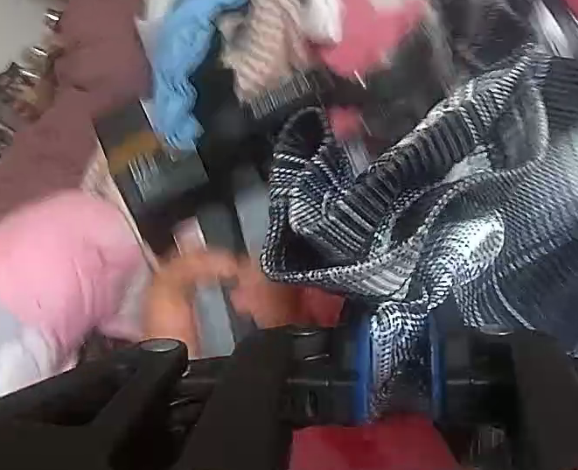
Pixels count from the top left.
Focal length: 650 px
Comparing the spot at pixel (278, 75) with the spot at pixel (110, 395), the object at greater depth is the spot at pixel (278, 75).
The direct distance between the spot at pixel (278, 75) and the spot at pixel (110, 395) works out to 606 millimetres.
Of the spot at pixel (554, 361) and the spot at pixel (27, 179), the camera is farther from the spot at pixel (27, 179).
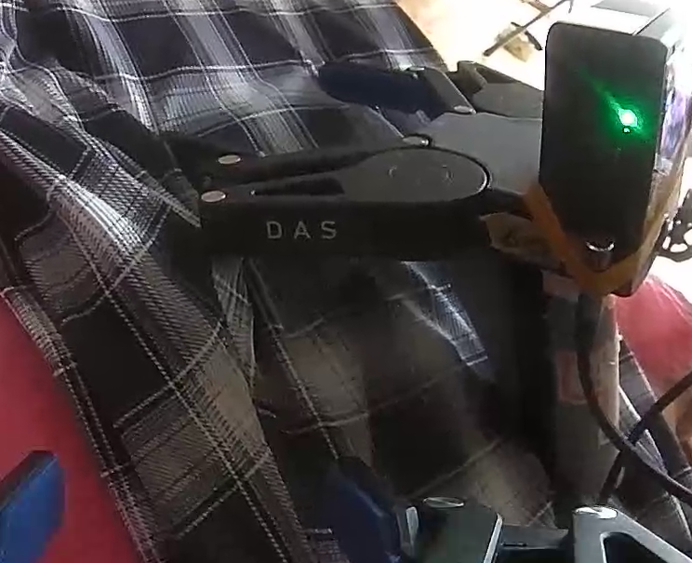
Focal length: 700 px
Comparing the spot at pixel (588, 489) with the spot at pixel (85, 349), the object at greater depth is the spot at pixel (588, 489).
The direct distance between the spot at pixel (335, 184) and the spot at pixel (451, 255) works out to 40 millimetres.
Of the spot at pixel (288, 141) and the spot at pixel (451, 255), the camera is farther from the spot at pixel (288, 141).
